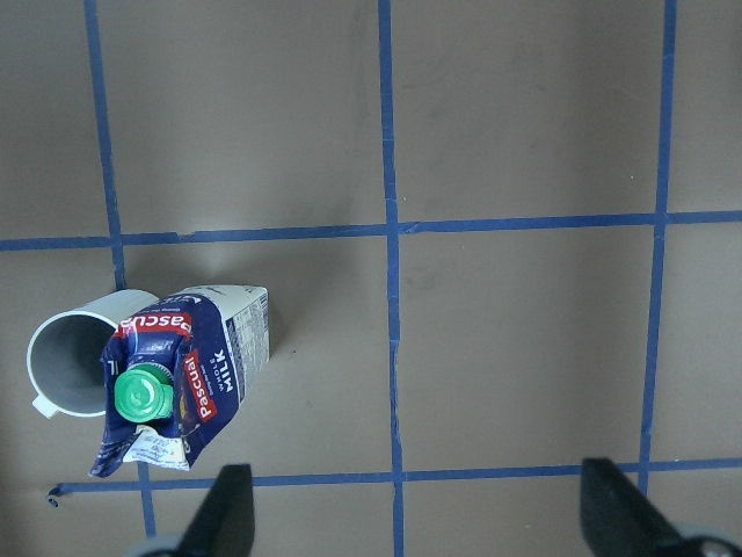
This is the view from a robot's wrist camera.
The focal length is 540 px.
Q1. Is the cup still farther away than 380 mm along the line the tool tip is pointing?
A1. nope

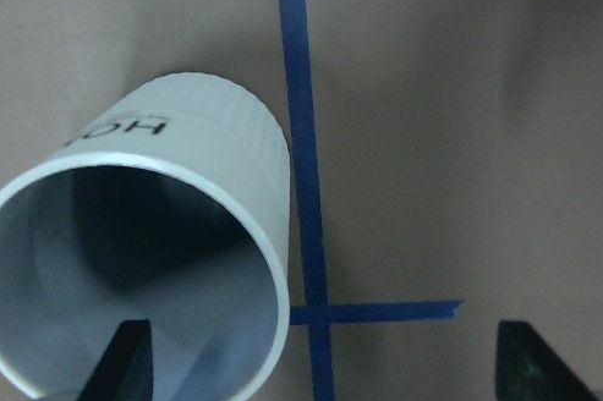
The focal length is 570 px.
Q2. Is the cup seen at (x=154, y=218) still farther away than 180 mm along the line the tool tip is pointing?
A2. nope

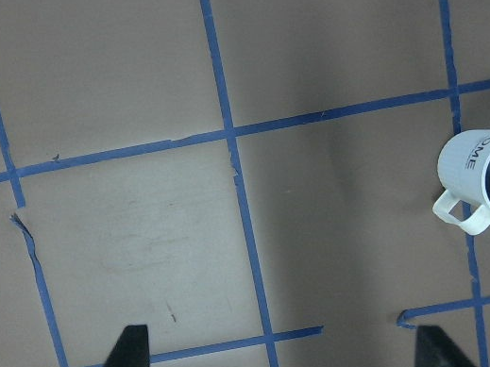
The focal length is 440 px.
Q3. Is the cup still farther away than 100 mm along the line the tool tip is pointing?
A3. yep

